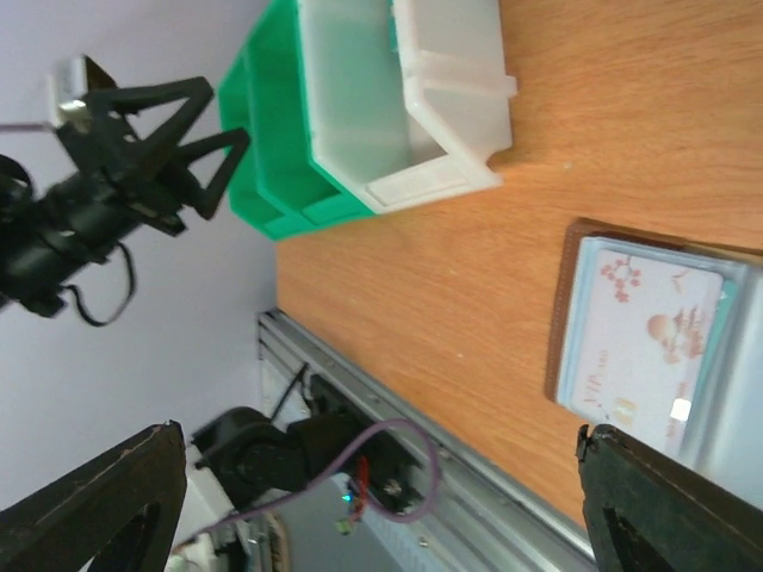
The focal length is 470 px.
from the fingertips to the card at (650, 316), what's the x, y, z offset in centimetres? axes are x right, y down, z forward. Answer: (12.1, -1.9, 11.3)
